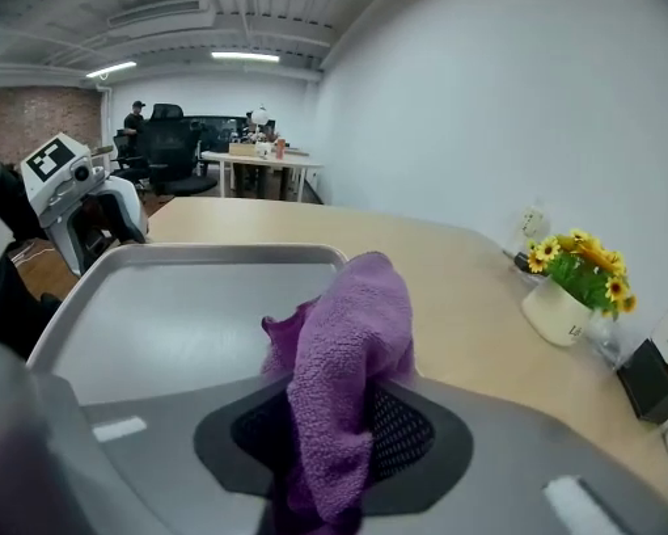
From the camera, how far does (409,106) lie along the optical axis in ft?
3.42

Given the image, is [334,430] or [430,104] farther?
[430,104]

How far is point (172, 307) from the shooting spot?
0.434 feet

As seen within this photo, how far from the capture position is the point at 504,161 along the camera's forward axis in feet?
1.80

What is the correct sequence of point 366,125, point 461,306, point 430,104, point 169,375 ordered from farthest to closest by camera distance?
point 366,125
point 430,104
point 461,306
point 169,375

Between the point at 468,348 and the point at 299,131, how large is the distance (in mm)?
5236

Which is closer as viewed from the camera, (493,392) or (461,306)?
(493,392)

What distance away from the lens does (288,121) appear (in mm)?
3963

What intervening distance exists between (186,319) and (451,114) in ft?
4.04

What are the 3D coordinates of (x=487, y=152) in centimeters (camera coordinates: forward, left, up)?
(61.3, -61.9, 47.0)

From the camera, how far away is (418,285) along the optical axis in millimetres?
256

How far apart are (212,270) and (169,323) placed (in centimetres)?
7.0

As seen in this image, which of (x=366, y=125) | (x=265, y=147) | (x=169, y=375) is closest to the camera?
(x=169, y=375)

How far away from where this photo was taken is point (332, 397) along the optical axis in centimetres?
7.4

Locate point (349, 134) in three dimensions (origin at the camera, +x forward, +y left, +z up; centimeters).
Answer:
(201.9, -16.5, 152.2)

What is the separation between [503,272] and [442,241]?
168 mm

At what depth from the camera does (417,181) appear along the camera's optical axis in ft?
3.47

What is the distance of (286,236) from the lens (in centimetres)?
29.4

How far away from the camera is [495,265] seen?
40.2cm

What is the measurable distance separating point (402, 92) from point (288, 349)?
5.533 ft

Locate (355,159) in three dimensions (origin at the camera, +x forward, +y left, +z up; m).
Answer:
(1.883, -0.217, 1.111)

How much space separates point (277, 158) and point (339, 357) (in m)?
1.61

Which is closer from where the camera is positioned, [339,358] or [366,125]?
[339,358]
